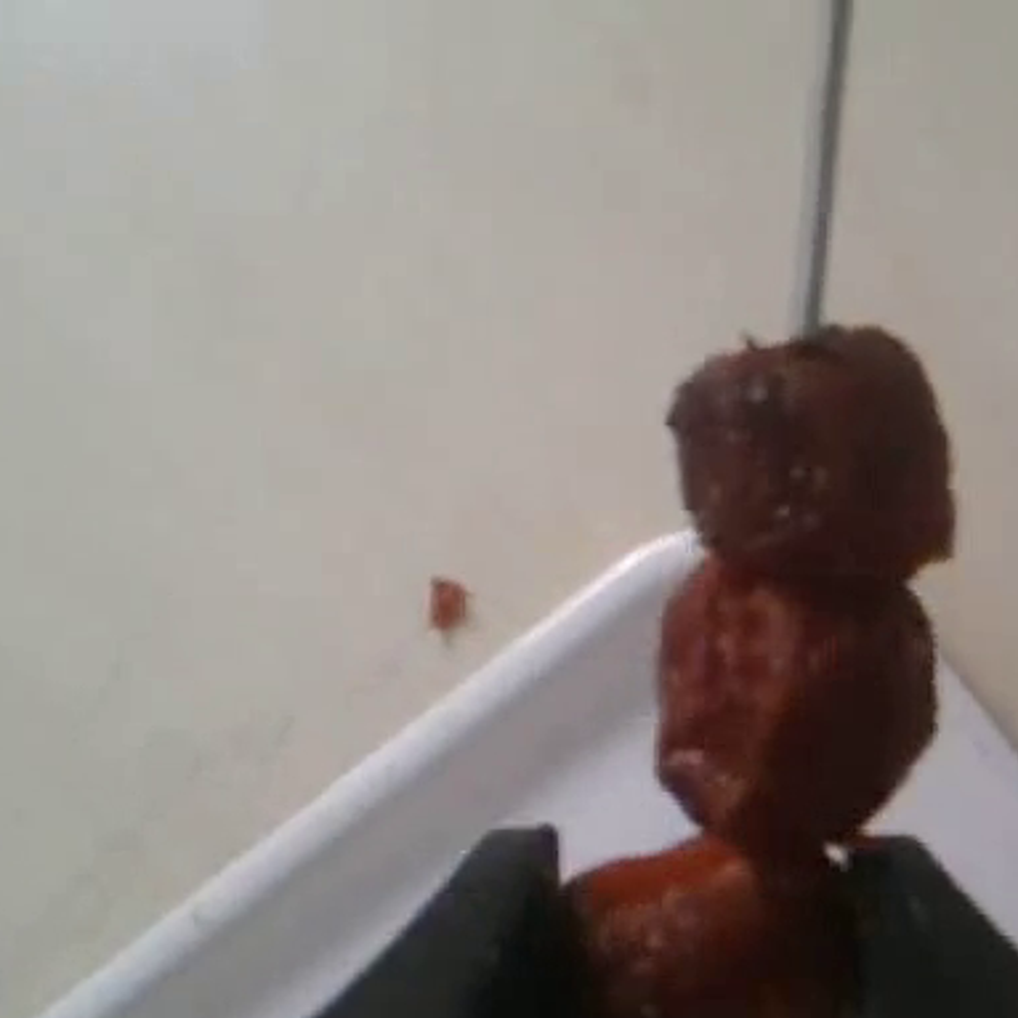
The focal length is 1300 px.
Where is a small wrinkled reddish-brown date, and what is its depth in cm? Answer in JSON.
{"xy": [708, 955], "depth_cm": 10.3}
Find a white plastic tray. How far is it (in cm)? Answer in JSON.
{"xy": [540, 742], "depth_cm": 20.8}
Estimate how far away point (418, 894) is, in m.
0.100
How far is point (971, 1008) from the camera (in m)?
0.092
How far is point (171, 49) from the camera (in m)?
0.227
